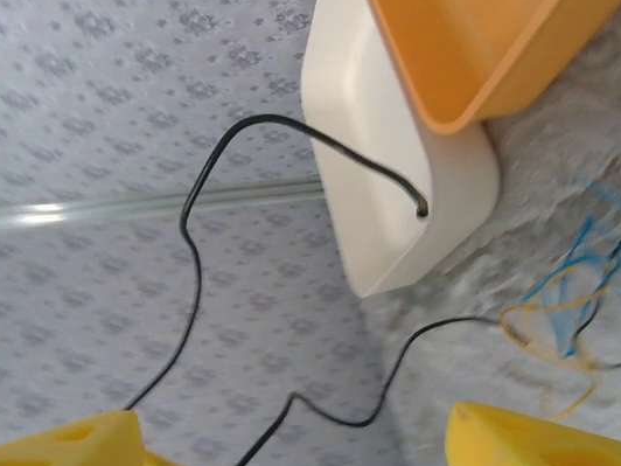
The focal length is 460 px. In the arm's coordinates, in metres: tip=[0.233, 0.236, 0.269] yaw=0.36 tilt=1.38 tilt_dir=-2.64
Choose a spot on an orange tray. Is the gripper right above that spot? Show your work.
Orange tray: at (478, 43)
Where the gripper would land: right of the picture
Offset right in the picture ≈ -0.326 m
Offset up in the picture ≈ 0.017 m
Picture right, in the arm's axes = (cos(yaw), sin(yaw)) = (cos(0.36), sin(0.36)) = (0.936, 0.352)
Picture up, in the arm's axes = (-sin(yaw), cos(yaw)) = (-0.352, 0.936)
Move = offset right × picture right + offset up × picture up = -0.326 × (0.936, 0.352) + 0.017 × (-0.352, 0.936) = (-0.311, -0.099) m
Target = tip + move = (0.233, 0.236) + (-0.311, -0.099) = (-0.078, 0.137) m
Length of the move = √((-0.311)² + (-0.099)²) = 0.326 m
Lined up (within 0.02 m)? 0.326 ≥ 0.02, so no
